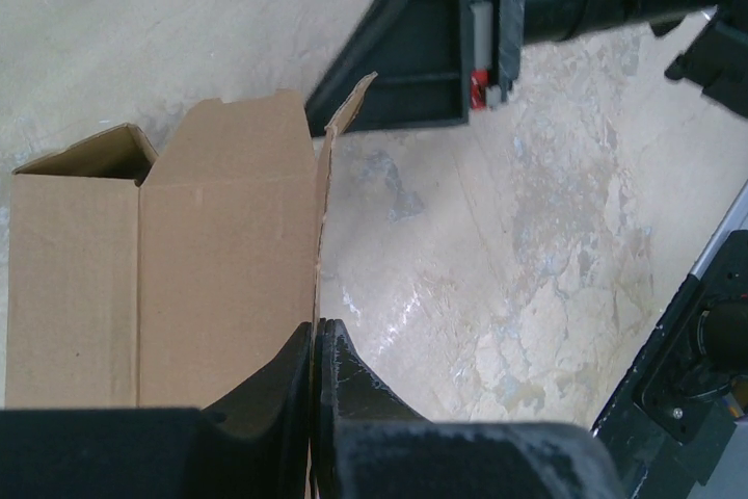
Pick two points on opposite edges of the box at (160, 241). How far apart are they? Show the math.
Actual size ≈ 13.1 cm
Endpoints: (9, 241), (319, 241)
Size in the image = 319 - 9 = 310 px
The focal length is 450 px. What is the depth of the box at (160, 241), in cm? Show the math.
Distance from the camera = focal length * actual size / size in the image = 450 * 13.1 / 310 = 19.0 cm
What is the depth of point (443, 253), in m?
0.342
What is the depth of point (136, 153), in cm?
22.6
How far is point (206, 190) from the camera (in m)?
0.193
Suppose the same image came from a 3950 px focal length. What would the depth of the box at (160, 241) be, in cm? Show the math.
Distance from the camera = focal length * actual size / size in the image = 3950 * 13.1 / 310 = 166.9 cm
